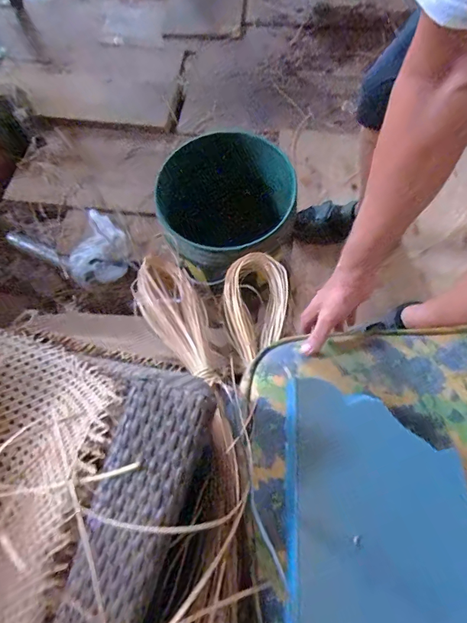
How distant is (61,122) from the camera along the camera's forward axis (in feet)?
3.959

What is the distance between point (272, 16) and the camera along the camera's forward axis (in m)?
1.322

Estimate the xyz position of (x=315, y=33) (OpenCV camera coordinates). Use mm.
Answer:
(295, -995, 1313)

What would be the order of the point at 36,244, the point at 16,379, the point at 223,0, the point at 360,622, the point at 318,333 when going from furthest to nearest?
the point at 223,0 → the point at 36,244 → the point at 16,379 → the point at 318,333 → the point at 360,622

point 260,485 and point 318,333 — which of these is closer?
point 260,485

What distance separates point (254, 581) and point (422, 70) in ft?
1.762

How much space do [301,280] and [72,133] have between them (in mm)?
862

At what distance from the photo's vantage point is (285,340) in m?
0.547

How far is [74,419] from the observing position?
467 mm

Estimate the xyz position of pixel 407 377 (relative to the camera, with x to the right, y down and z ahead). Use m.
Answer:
(0.252, 0.095, 0.531)

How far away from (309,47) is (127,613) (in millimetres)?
1575

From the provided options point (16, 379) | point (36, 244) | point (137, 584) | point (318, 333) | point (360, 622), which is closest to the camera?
point (137, 584)

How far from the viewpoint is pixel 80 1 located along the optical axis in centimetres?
136.7

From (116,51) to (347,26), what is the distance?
83.2 centimetres

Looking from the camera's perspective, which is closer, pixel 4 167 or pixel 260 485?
pixel 260 485

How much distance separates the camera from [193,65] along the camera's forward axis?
4.116 ft

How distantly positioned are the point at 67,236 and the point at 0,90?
576mm

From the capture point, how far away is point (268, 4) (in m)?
1.348

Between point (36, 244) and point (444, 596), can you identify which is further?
point (36, 244)

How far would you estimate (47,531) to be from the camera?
38.5 centimetres

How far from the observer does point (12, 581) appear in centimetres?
40.1

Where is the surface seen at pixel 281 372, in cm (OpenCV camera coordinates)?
(6.7, 8.6, 51.3)

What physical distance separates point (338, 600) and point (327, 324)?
314 mm
